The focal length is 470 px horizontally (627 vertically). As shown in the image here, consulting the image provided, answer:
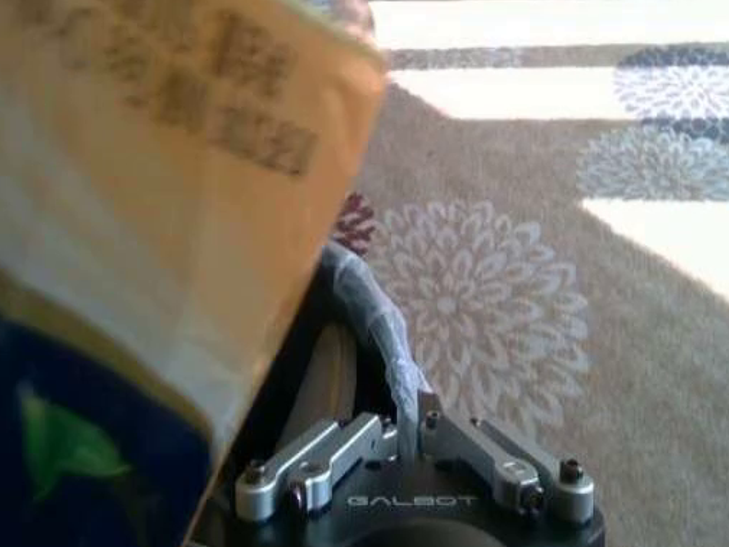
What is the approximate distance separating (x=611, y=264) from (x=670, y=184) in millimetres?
235

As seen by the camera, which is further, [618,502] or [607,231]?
[607,231]

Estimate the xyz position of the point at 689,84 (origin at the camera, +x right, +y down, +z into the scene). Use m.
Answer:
(0.778, -0.339, 1.099)

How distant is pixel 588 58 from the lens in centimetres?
121.9

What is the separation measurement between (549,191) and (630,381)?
13.84 inches

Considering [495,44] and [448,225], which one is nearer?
[448,225]

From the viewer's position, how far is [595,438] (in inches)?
24.31

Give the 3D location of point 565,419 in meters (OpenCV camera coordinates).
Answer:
(0.272, 0.148, 0.637)

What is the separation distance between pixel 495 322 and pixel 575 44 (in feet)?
2.773

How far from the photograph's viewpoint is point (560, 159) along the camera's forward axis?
38.40 inches

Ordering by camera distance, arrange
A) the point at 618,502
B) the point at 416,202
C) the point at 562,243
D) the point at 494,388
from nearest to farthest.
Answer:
the point at 618,502, the point at 494,388, the point at 562,243, the point at 416,202

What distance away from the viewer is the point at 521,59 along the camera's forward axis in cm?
124.9

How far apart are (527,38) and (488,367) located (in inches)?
36.14

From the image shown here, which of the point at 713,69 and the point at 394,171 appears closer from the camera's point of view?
the point at 394,171

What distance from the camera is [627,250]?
0.804 metres

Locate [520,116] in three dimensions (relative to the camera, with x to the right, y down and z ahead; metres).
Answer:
(0.365, -0.275, 1.087)

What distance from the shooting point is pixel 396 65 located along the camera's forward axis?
4.260 feet

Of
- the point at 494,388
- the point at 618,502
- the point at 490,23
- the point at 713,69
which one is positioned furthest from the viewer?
the point at 490,23

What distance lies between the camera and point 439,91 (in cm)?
119.2

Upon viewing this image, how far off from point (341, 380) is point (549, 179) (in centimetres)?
85.8

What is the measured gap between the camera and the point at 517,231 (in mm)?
862

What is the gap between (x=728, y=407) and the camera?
62.0 centimetres

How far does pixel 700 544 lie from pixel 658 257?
377mm
